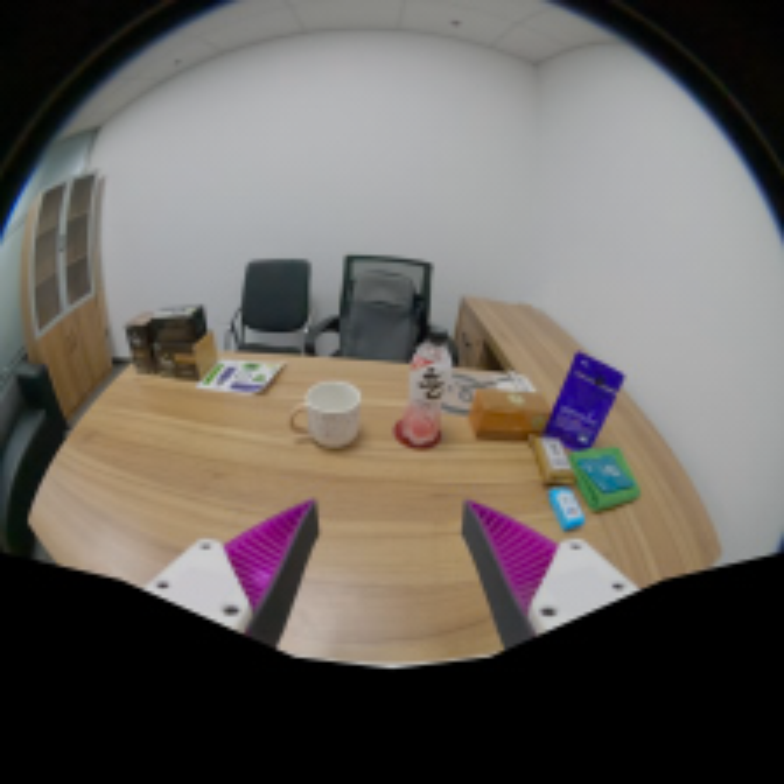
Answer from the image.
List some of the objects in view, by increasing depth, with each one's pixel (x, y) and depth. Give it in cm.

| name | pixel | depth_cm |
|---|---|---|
| small blue packet | [565, 505] | 42.1 |
| pink drink bottle | [432, 365] | 45.2 |
| small blue packet | [603, 470] | 47.4 |
| purple pouch | [589, 390] | 52.9 |
| orange-brown box | [502, 414] | 54.2 |
| dark brown box | [183, 323] | 55.1 |
| white mug | [334, 407] | 55.4 |
| dark brown box | [138, 330] | 55.5 |
| dark brown box | [190, 362] | 60.0 |
| black office chair | [383, 299] | 128.7 |
| black office chair | [278, 292] | 146.6 |

